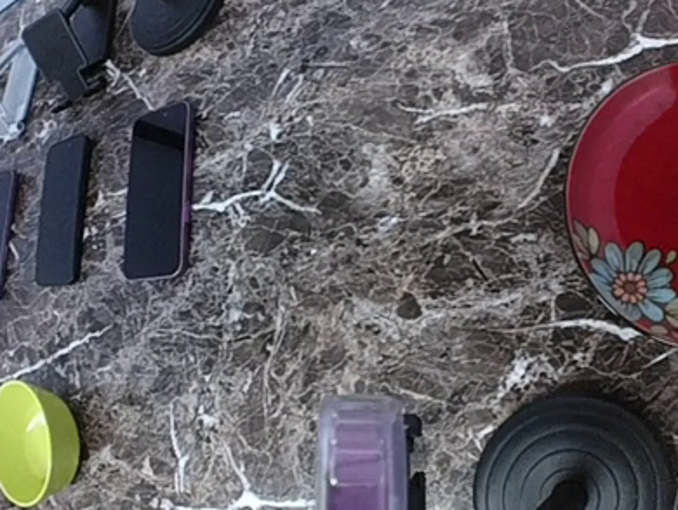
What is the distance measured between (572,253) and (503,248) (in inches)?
1.90

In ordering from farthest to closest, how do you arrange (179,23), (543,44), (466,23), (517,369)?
1. (179,23)
2. (466,23)
3. (543,44)
4. (517,369)

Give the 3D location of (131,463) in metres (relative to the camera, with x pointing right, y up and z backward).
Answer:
(-0.172, -0.172, -0.454)

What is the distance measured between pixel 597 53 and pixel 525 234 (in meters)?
0.122

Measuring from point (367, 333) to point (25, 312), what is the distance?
0.391 metres

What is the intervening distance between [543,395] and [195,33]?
0.403 meters

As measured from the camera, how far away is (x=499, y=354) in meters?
0.329

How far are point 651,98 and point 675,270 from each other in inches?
3.80

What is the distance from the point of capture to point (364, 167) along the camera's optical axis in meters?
0.392

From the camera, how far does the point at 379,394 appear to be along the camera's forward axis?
361 millimetres

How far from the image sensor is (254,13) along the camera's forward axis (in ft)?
1.537

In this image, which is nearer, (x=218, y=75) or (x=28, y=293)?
(x=218, y=75)

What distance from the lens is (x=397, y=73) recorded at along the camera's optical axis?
39.1 cm

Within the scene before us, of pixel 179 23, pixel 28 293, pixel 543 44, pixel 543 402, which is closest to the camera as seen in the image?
pixel 543 402

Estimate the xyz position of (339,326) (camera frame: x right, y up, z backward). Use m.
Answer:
(0.001, -0.046, -0.382)

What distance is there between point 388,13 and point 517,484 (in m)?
0.322

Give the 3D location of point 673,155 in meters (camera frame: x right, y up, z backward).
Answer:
(0.183, 0.054, -0.289)

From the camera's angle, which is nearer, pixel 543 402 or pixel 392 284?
pixel 543 402

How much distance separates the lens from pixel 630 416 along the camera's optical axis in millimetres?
275

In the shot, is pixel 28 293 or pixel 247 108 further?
pixel 28 293

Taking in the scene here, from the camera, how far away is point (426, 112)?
1.235 feet

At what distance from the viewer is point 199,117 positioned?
1.561 feet

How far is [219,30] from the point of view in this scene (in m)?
0.484
